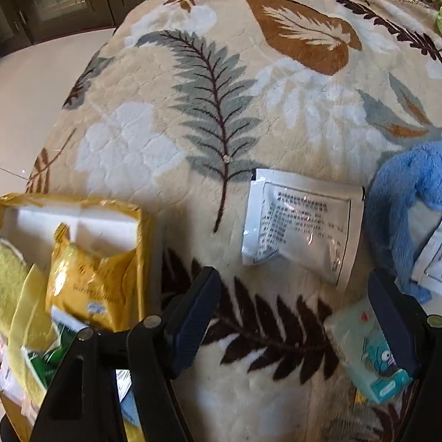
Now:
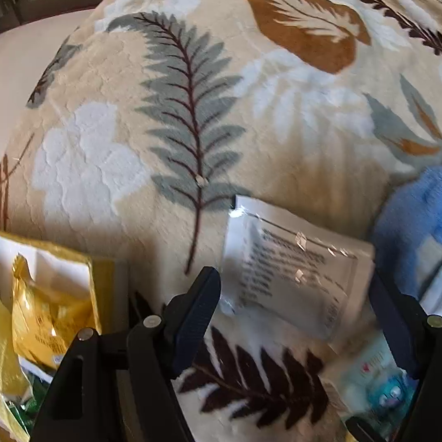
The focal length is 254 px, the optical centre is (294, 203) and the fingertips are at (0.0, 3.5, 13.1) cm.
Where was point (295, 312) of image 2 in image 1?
[306, 260]
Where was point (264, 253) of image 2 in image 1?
[279, 211]
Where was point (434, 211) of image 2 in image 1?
[418, 174]
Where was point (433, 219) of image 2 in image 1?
[418, 181]
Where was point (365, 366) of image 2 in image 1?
[364, 315]
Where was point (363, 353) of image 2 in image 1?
[363, 301]
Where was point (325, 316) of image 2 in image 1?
[331, 262]
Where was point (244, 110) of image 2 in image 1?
[260, 105]
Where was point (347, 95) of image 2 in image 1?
[343, 91]
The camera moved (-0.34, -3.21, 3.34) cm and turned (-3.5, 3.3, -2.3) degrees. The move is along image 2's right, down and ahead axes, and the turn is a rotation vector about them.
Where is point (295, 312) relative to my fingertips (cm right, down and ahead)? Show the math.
Match in image 1: (306, 260)
Lens distortion: too large to triangulate
Estimated depth ~ 12.2 cm
Right of the camera ~ 0.0 cm
Down from the camera ~ 5.6 cm
From the fingertips = (right, down, depth) - fingertips = (0.0, 5.6, 12.2) - (0.0, 3.5, 13.1) = (0.0, 2.1, -0.9) cm
Between the fingers? no
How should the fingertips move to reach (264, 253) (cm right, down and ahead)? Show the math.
Match in image 1: (279, 211)
Lens distortion: small
Corrected for the turn = (279, 211) rotated by (3.5, -3.3, 2.3) degrees = (264, 195)
Shift in y = 195 - 253 = -58 px
Pixels from centre = 195 - 203 = -8 px
Depth = (focal length * move down - pixels from centre * move ahead) / shift = (254 * (-3.21) - (-8) * 3.34) / (-58) = (-815.34 - (-26.72)) / (-58) = -788.62 / (-58) = 13.6 cm
Right of the camera = (x - centre x) * depth / focal length = (264 - 294) * 13.6 / 254 = -1.6 cm
Down from the camera = (y - centre y) * depth / focal length = (253 - 203) * 13.6 / 254 = 2.7 cm
From the fingertips = (right, down, depth) - fingertips = (-1.6, 2.7, 13.6) - (0.0, 3.5, 13.1) = (-1.6, -0.8, 0.5) cm
Between the fingers? maybe
